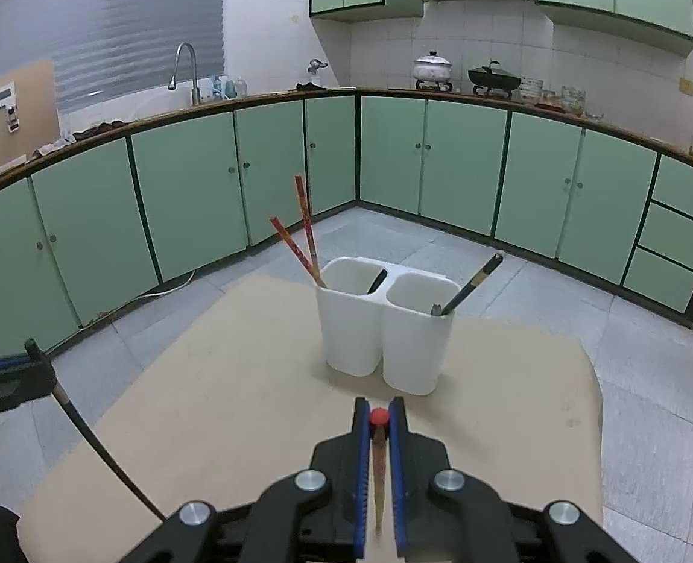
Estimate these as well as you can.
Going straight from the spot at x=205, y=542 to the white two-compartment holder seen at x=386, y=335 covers 34.2 centimeters.
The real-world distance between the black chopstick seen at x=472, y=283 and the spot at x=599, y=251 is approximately 162.1 centimeters.
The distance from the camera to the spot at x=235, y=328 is 53.1 centimeters.
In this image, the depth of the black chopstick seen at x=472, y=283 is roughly 30.1 centimeters.
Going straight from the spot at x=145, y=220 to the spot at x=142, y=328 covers 45.4 centimeters.
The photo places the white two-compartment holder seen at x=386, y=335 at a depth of 39.1 centimeters.
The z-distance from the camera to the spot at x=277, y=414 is 39.4 centimeters.
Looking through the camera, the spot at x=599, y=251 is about 148.0 centimeters away.
